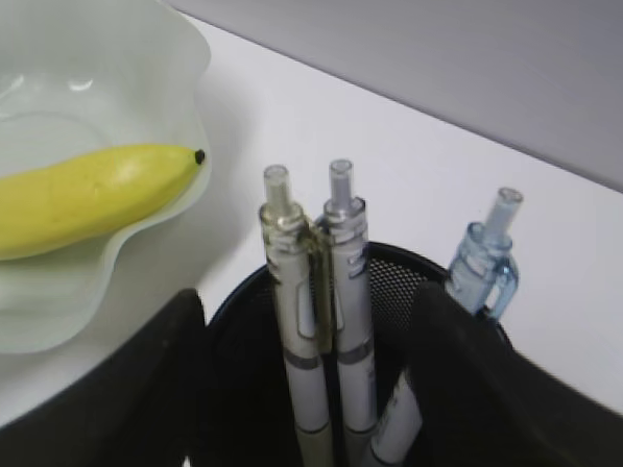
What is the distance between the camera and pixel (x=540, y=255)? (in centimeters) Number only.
24.0

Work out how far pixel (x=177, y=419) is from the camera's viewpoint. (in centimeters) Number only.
10.0

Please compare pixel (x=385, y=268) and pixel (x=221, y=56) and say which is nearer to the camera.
pixel (x=385, y=268)

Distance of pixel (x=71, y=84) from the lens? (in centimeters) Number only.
28.4

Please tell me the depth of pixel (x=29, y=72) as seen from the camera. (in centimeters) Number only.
28.2

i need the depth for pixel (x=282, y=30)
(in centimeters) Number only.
28.4

